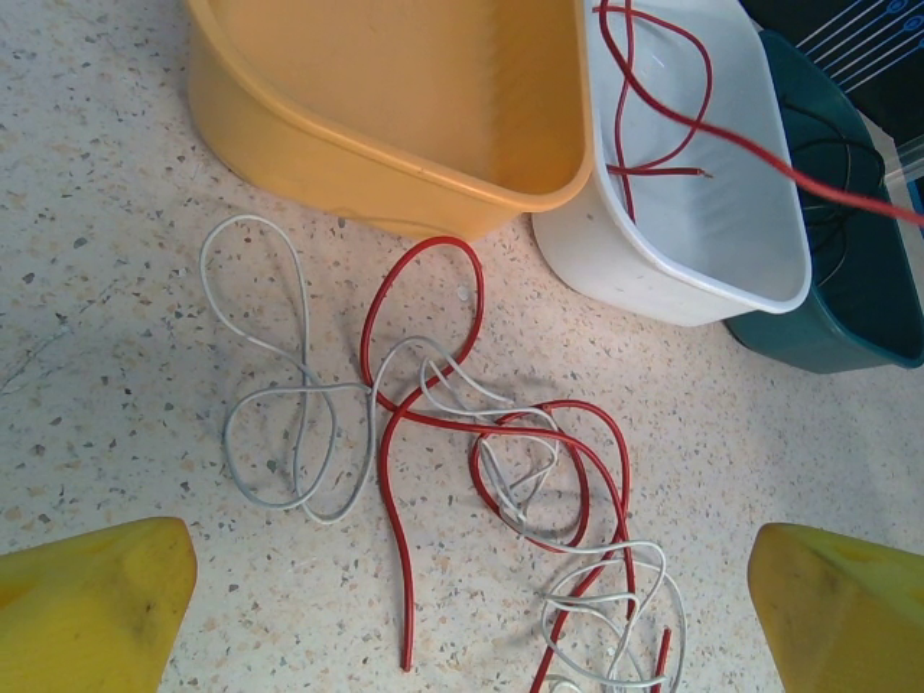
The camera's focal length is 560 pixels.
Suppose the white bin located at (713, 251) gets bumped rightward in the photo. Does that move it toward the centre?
no
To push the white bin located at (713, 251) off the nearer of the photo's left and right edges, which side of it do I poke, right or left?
left
